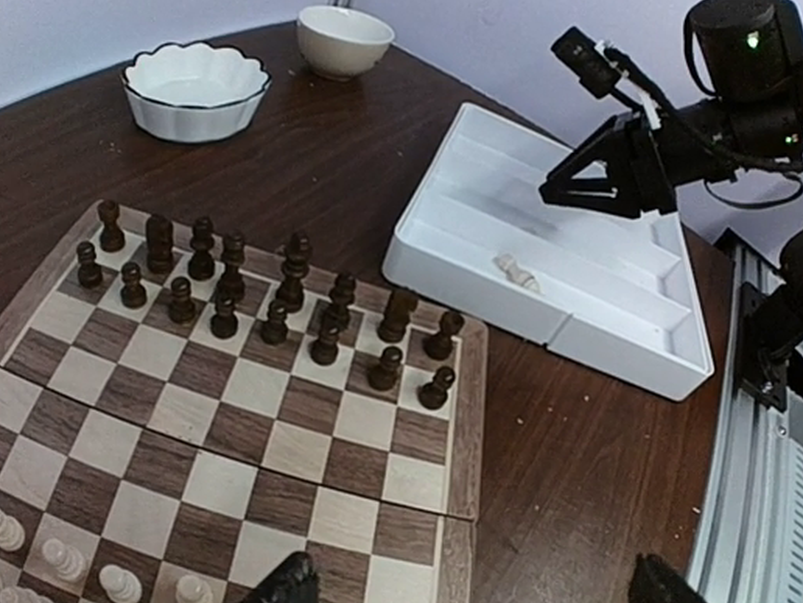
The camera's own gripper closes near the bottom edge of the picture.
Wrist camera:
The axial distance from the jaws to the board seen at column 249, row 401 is 6 inches.
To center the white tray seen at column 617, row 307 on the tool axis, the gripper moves 5 inches to the right and 4 inches down.
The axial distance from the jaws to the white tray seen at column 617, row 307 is 14 inches.
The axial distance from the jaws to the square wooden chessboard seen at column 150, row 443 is 4 inches.
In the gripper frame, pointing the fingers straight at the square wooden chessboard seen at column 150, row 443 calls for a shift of 6 inches to the left and 2 inches down.
